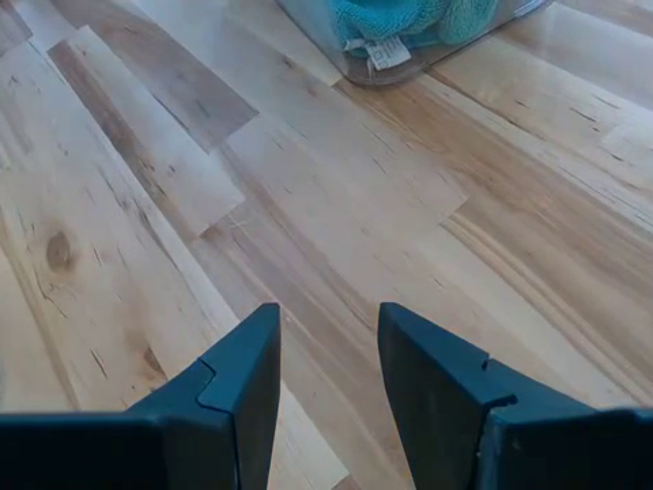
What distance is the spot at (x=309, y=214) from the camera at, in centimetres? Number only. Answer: 24.5
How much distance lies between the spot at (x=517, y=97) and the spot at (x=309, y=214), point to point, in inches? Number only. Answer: 5.3
